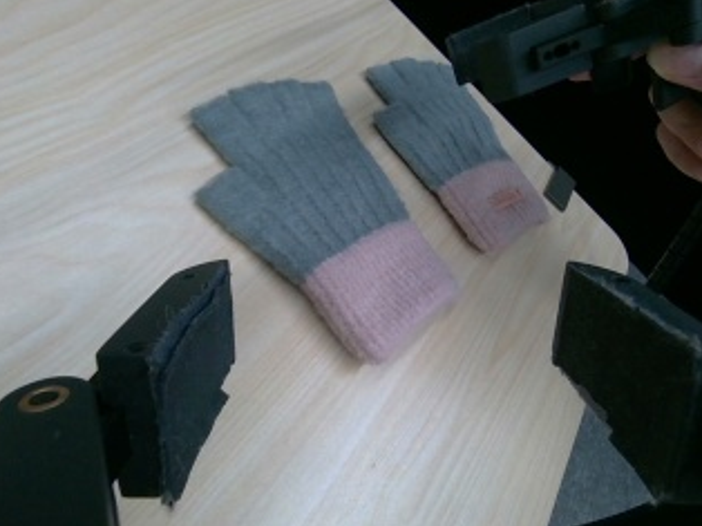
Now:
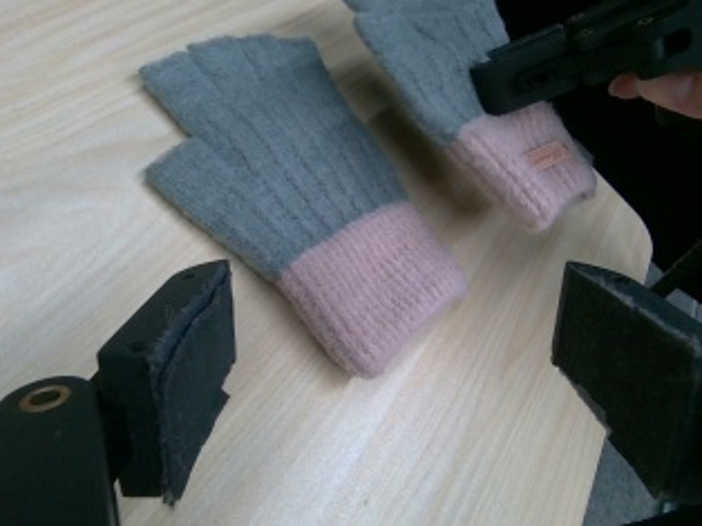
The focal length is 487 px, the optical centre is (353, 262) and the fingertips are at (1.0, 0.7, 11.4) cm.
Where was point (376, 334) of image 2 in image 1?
[383, 328]
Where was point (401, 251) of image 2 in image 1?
[403, 261]
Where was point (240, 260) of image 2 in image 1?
[271, 267]
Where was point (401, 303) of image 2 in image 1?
[403, 303]
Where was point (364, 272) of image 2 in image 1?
[373, 278]
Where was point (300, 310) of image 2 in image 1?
[321, 307]
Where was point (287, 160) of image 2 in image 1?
[309, 185]
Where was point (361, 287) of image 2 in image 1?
[370, 290]
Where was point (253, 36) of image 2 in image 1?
[281, 81]
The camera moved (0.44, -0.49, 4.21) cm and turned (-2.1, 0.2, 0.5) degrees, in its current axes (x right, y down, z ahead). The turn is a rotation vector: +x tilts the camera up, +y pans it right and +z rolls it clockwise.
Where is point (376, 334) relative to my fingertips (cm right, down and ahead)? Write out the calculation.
Match in image 1: (383, 328)
Lens distortion: small
Without the rotation = (383, 328) rotated by (2.1, -0.2, -0.5) degrees = (382, 310)
Shift in y = 310 - 334 = -24 px
Pixels from centre = 310 - 262 = 48 px
Depth = (focal length * move down - pixels from centre * move ahead) / shift = (487 * (-0.49) - 48 * 4.21) / (-24) = (-238.63 - 202.08) / (-24) = -440.71 / (-24) = 18.4 cm
Right of the camera = (x - centre x) * depth / focal length = (376 - 353) * 18.4 / 487 = 0.9 cm
Down from the camera = (y - centre y) * depth / focal length = (334 - 262) * 18.4 / 487 = 2.7 cm
From the fingertips = (right, down, depth) - fingertips = (0.9, 2.7, 18.4) - (1.0, 0.7, 11.4) = (-0.1, 2.0, 7.0) cm
Between the fingers? no
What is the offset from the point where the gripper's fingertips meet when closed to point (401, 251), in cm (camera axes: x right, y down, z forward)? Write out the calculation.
Match in image 1: (403, 261)
Lens distortion: small
Without the rotation = (403, 261) rotated by (2.1, -0.2, -0.5) degrees = (401, 243)
Shift in y = 243 - 251 = -8 px, too small to triangulate
Depth by eye ~ 20.9 cm
Right of the camera = (x - centre x) * depth / focal length = (401 - 353) * 20.9 / 487 = 2.1 cm
Down from the camera = (y - centre y) * depth / focal length = (251 - 262) * 20.9 / 487 = -0.5 cm
From the fingertips = (right, down, depth) - fingertips = (2.1, -0.5, 20.9) - (1.0, 0.7, 11.4) = (1.1, -1.2, 9.5) cm
Between the fingers? no
